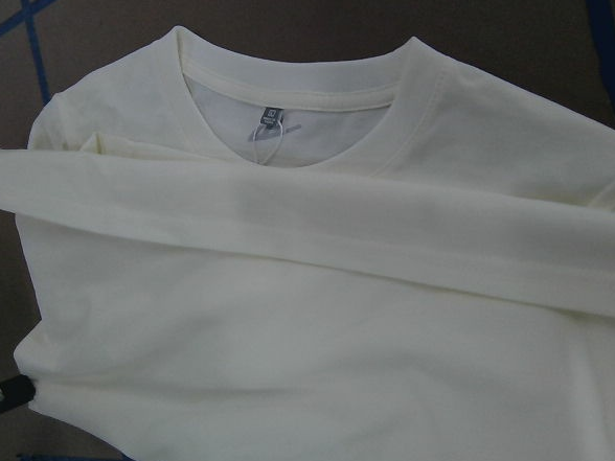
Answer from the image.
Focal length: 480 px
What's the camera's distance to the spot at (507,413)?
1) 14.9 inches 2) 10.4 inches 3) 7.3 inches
2
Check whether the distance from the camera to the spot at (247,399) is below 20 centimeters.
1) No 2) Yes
1
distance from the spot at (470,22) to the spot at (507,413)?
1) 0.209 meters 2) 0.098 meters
1
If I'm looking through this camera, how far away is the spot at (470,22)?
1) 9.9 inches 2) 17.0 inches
1
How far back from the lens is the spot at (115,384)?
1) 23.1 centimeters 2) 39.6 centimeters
2
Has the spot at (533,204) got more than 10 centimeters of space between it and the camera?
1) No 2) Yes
2
